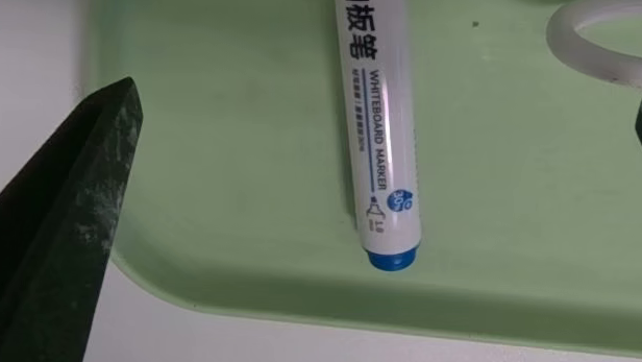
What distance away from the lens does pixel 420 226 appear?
0.174 meters

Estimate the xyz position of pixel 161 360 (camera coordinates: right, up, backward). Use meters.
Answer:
(-0.049, -0.055, -0.215)

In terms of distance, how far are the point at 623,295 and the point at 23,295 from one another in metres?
0.176

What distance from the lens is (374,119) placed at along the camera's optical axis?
0.507ft

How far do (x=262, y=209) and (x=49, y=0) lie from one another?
0.246ft

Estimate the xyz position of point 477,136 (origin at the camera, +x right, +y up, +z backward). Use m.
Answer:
(0.041, 0.012, -0.175)

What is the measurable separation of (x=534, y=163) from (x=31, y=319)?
13.6cm

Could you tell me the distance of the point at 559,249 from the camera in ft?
0.631

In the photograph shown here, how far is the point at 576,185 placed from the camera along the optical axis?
0.597 feet

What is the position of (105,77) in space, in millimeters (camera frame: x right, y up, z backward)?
(-53, 26, -165)

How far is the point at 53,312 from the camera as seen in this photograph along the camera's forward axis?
86 millimetres

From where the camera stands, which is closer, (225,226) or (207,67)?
(207,67)

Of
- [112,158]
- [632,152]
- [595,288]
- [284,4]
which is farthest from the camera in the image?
[595,288]

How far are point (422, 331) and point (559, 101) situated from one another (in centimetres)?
7.3

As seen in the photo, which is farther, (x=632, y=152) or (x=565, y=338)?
(x=565, y=338)

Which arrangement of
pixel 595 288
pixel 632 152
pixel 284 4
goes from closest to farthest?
pixel 284 4 → pixel 632 152 → pixel 595 288

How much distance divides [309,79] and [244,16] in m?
0.022

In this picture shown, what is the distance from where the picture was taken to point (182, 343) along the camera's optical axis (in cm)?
21.1

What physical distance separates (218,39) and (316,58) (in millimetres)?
24

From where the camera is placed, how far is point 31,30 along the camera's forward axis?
0.162 metres

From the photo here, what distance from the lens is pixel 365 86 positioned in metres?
0.151

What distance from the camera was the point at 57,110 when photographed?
0.172 m
